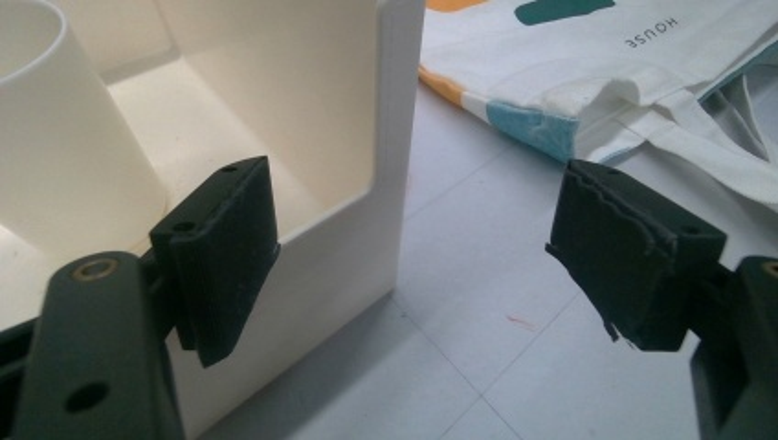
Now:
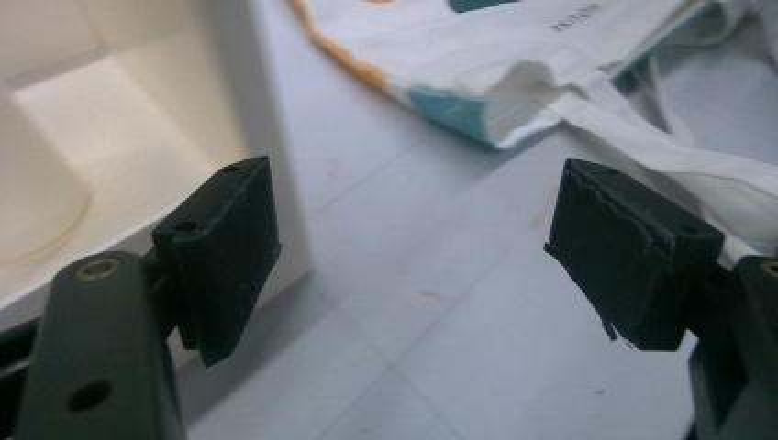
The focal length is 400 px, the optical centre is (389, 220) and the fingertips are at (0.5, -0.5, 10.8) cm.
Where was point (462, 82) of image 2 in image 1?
[550, 100]
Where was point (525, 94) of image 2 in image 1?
[604, 112]
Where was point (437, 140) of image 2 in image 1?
[515, 157]
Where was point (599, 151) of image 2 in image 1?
[686, 175]
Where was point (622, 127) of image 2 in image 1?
[713, 152]
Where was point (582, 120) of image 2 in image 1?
[667, 142]
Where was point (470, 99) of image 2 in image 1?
[561, 118]
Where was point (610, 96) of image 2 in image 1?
[698, 118]
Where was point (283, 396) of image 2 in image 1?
[371, 421]
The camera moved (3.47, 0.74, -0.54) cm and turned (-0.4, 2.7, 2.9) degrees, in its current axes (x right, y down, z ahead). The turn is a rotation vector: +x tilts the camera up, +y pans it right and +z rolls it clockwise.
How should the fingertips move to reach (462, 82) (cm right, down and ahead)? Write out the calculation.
In image 1: (550, 100)
Lens distortion: small
With the camera's turn undone = (550, 100) rotated by (0.4, -2.7, -2.9) degrees = (523, 92)
Disparity in x = 523 - 462 = 61 px
Pixels from centre = 523 - 389 = 134 px
Depth = (focal length × move right - pixels from centre × move ahead) / disparity = (400 × 3.47 - 134 × (-0.54)) / 61 = (1388 - (-72.36)) / 61 = 1460.36 / 61 = 23.9 cm
Right of the camera = (x - centre x) × depth / focal length = (462 - 389) × 23.9 / 400 = 4.4 cm
Down from the camera = (y - centre y) × depth / focal length = (82 - 220) × 23.9 / 400 = -8.2 cm
From the fingertips = (right, down, depth) - fingertips = (4.4, -8.2, 23.9) - (0.5, -0.5, 10.8) = (3.9, -7.7, 13.1) cm
Would closing now pinch that exact spot? no
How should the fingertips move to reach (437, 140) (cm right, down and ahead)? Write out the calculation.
In image 1: (515, 157)
Lens distortion: small
With the camera's turn undone = (515, 157) rotated by (0.4, -2.7, -2.9) degrees = (491, 149)
Disparity in x = 491 - 437 = 54 px
Pixels from centre = 491 - 389 = 102 px
Depth = (focal length × move right - pixels from centre × move ahead) / disparity = (400 × 3.47 - 102 × (-0.54)) / 54 = (1388 - (-55.08)) / 54 = 1443.08 / 54 = 26.7 cm
Right of the camera = (x - centre x) × depth / focal length = (437 - 389) × 26.7 / 400 = 3.2 cm
Down from the camera = (y - centre y) × depth / focal length = (140 - 220) × 26.7 / 400 = -5.3 cm
From the fingertips = (right, down, depth) - fingertips = (3.2, -5.3, 26.7) - (0.5, -0.5, 10.8) = (2.7, -4.8, 15.9) cm
Would closing now pinch that exact spot? no
